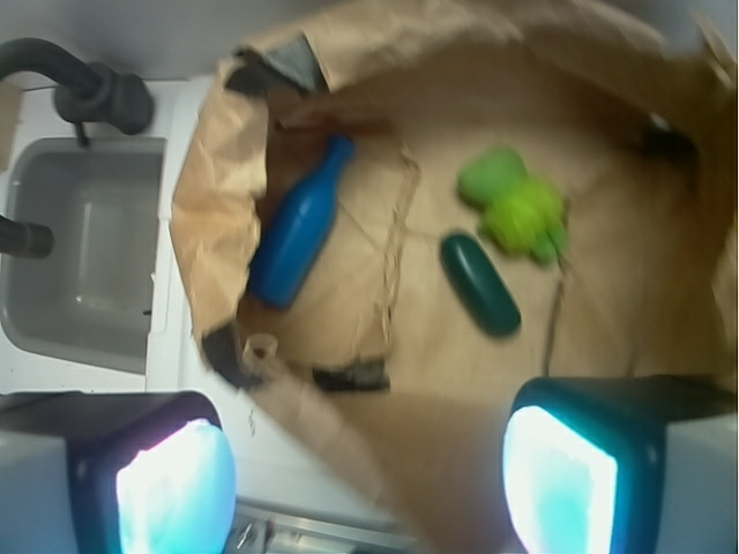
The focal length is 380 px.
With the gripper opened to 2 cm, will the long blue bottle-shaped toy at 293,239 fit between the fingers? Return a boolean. False
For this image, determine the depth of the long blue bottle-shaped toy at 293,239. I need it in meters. ~0.223 m.
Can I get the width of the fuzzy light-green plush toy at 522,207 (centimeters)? ~4.2 cm.
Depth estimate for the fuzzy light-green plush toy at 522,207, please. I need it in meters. ~0.205 m.
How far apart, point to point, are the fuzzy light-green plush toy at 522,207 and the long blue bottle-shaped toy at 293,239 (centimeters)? ~12.9 cm.
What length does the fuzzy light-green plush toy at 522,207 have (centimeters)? ~7.6 cm.
